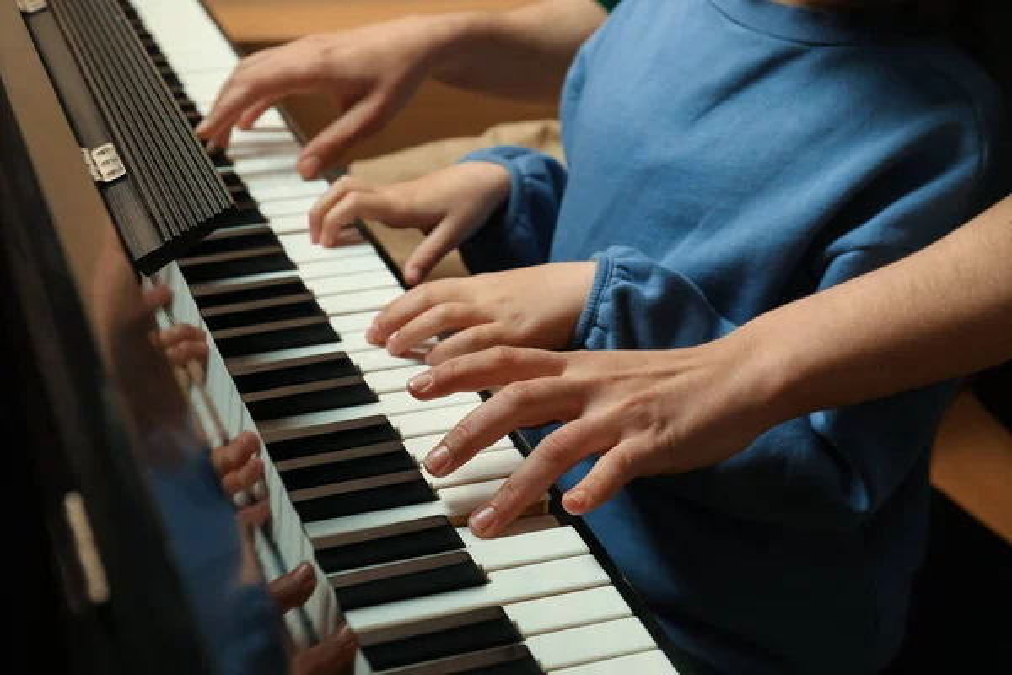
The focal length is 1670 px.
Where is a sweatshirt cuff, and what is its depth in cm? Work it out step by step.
Location: (594, 301)
Opposite edges: (579, 348), (606, 252)
Size in the image = √((606 − 579)² + (348 − 252)²) = 100 px
Actual size ≈ 6.3 cm
Distance = focal length × actual size / size in the image = 1670 × 6.3 / 100 = 105.2 cm
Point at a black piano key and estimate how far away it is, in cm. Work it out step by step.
Location: (407, 581)
Opposite edges: (334, 593), (479, 569)
Size in the image = √((479 − 334)² + (593 − 569)²) = 147 px
Actual size ≈ 7.7 cm
Distance = focal length × actual size / size in the image = 1670 × 7.7 / 147 = 87.5 cm
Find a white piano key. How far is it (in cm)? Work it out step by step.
Location: (486, 593)
Opposite edges: (348, 623), (601, 569)
Size in the image = √((601 − 348)² + (623 − 569)²) = 259 px
Actual size ≈ 13.7 cm
Distance = focal length × actual size / size in the image = 1670 × 13.7 / 259 = 88.3 cm
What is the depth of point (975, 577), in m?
1.34
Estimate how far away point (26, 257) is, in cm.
81.9
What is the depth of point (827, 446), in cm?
106.0
